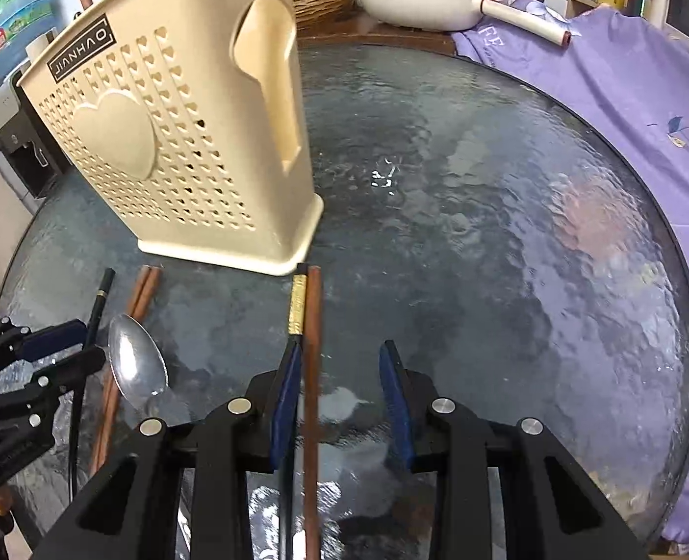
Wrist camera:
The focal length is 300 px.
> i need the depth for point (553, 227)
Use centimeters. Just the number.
17.1
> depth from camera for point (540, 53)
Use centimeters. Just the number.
34.2
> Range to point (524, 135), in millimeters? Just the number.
230
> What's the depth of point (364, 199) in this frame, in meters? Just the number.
0.193
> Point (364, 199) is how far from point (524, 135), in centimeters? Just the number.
18.8
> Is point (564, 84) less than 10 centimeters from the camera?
no
